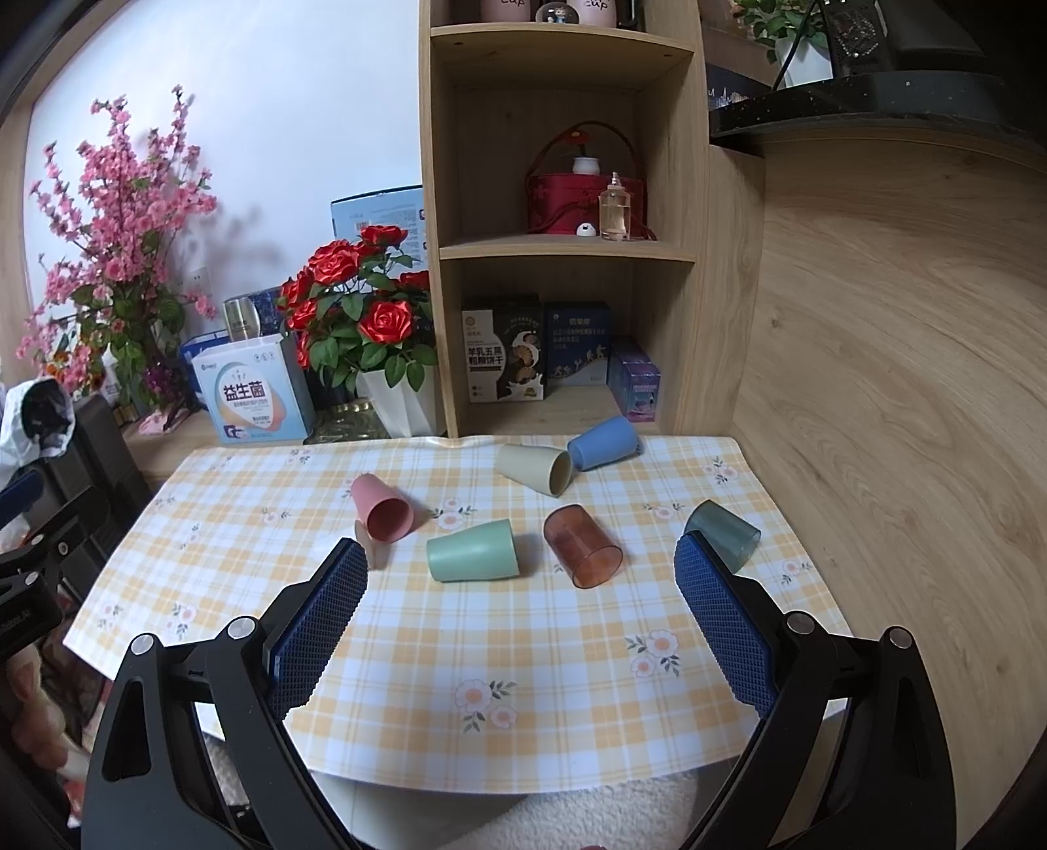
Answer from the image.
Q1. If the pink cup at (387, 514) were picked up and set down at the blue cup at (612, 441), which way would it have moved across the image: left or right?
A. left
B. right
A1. B

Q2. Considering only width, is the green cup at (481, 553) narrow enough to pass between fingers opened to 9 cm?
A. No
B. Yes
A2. B

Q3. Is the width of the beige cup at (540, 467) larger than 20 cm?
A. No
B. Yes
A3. A

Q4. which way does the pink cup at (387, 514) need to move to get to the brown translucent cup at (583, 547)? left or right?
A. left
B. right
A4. B

